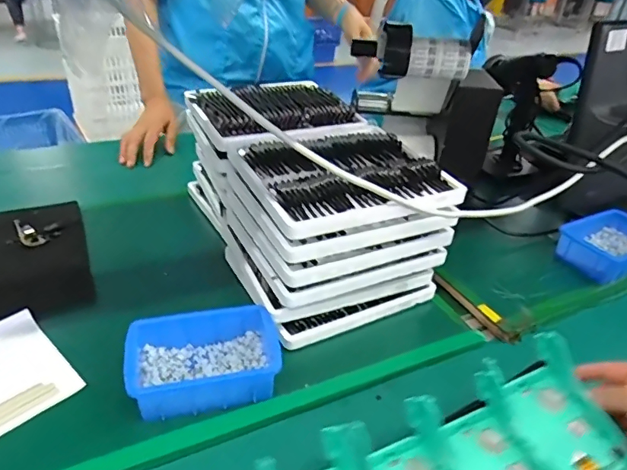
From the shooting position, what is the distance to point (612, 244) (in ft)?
2.509

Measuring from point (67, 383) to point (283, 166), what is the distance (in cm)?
33.0

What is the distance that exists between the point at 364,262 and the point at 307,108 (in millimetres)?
282

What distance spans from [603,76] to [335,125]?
1.243 ft

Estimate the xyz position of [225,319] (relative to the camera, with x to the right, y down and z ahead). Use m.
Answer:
(-0.097, 0.093, 0.531)

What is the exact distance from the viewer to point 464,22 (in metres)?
1.213

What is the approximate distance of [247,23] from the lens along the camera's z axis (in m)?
1.100

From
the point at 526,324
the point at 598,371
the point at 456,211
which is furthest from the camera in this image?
the point at 526,324

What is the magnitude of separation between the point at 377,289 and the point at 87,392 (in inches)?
13.15

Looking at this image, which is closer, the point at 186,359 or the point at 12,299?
the point at 186,359

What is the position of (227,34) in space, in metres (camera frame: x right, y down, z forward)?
(-0.197, -0.457, 1.099)

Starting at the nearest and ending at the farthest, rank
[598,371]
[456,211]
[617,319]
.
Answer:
[598,371] < [456,211] < [617,319]

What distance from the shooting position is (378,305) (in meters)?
0.597

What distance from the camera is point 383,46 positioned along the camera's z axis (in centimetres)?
65.9

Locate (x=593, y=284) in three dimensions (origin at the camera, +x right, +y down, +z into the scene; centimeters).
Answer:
(40.7, 7.3, 70.2)

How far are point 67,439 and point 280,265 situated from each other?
0.865 feet

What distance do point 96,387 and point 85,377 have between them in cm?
1.7

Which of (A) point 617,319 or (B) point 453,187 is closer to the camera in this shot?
(B) point 453,187

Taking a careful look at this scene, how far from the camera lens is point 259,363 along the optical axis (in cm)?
51.2

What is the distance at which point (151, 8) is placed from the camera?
107.2 centimetres

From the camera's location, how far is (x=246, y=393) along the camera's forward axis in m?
0.486

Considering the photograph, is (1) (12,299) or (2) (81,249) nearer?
(1) (12,299)

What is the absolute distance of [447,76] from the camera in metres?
0.682
